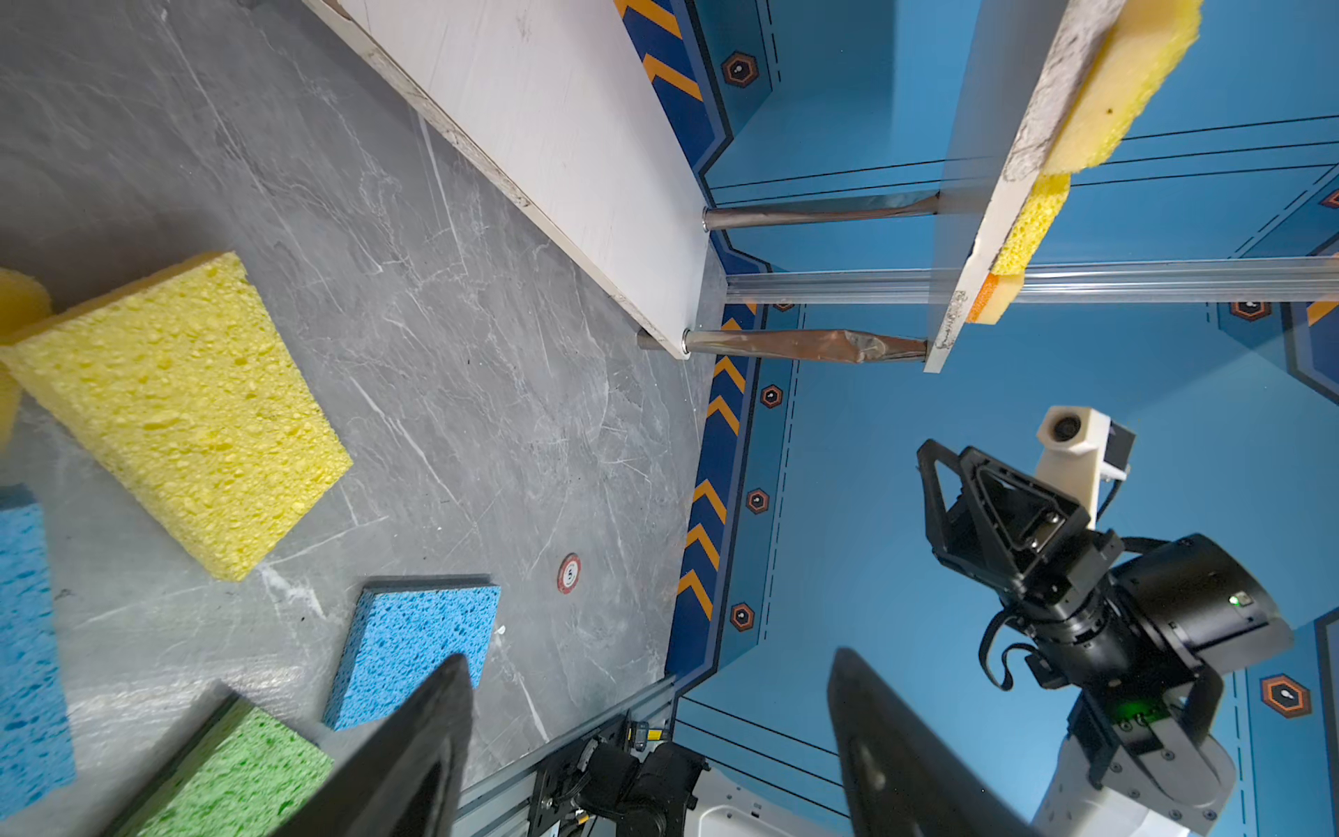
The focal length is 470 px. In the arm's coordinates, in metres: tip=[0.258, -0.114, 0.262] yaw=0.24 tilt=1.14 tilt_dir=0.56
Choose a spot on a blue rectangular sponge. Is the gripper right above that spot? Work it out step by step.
Blue rectangular sponge: at (420, 620)
Going straight down, the gripper lands at: (137, 501)
Gap right in the picture ≈ 0.128 m
Gap up in the picture ≈ -0.126 m
Picture right, in the arm's axes = (cos(yaw), sin(yaw)) = (cos(0.24), sin(0.24)) = (0.971, 0.238)
Picture up, in the arm's axes = (-sin(yaw), cos(yaw)) = (-0.238, 0.971)
Move = gap right * picture right + gap up * picture up = 0.128 * (0.971, 0.238) + (-0.126) * (-0.238, 0.971) = (0.154, -0.092) m
Target = tip + move = (0.258, -0.114) + (0.154, -0.092) = (0.412, -0.206) m
Distance to move = sqrt(0.154^2 + (-0.092)^2) = 0.179 m
Lined up (within 0.02 m)? 0.179 >= 0.02, so no
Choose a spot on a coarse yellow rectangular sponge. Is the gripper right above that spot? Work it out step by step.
Coarse yellow rectangular sponge: at (164, 373)
Going straight down, the gripper lands at: (137, 501)
Gap right in the picture ≈ 0.011 m
Gap up in the picture ≈ 0.048 m
Picture right, in the arm's axes = (cos(yaw), sin(yaw)) = (cos(0.24), sin(0.24)) = (0.971, 0.238)
Picture up, in the arm's axes = (-sin(yaw), cos(yaw)) = (-0.238, 0.971)
Move = gap right * picture right + gap up * picture up = 0.011 * (0.971, 0.238) + 0.048 * (-0.238, 0.971) = (-0.001, 0.049) m
Target = tip + move = (0.258, -0.114) + (-0.001, 0.049) = (0.257, -0.065) m
Distance to move = sqrt((-0.001)^2 + 0.049^2) = 0.049 m
Lined up (within 0.02 m)? 0.049 >= 0.02, so no
